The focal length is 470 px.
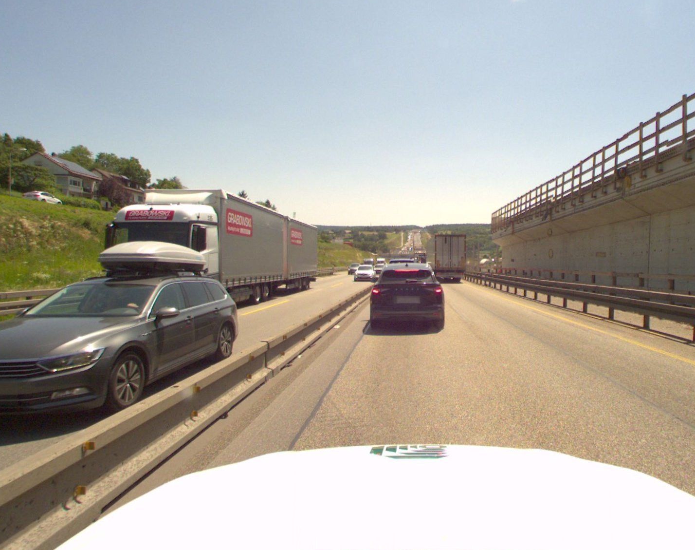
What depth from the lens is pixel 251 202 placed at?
18.9 meters

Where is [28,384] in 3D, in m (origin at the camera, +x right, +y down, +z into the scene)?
(-3.50, 1.20, 5.75)

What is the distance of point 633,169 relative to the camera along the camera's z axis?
54.2 feet

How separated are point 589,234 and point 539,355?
18991mm

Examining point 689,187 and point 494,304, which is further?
point 494,304

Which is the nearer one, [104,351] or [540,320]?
[104,351]

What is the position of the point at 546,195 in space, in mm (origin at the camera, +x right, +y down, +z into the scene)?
(11955, -4667, 26958)

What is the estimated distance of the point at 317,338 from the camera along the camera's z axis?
10.1 meters

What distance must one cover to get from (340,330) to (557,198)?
1910 cm

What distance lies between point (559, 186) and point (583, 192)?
3935mm

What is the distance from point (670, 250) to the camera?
15.8 m

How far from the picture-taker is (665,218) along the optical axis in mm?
16206

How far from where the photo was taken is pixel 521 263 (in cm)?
3849

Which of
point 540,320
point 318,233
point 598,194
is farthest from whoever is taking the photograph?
point 318,233

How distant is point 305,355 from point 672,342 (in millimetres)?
7045

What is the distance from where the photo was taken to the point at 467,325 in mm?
11645

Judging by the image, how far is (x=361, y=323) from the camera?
499 inches

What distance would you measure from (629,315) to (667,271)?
4.75 metres

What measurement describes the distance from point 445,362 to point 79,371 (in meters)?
4.80

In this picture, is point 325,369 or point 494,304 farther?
point 494,304

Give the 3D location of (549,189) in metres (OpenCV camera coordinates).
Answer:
(12.15, -5.06, 26.94)

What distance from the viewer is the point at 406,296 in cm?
1053

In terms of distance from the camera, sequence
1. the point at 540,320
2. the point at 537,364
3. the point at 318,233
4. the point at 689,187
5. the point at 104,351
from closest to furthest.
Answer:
1. the point at 104,351
2. the point at 537,364
3. the point at 540,320
4. the point at 689,187
5. the point at 318,233
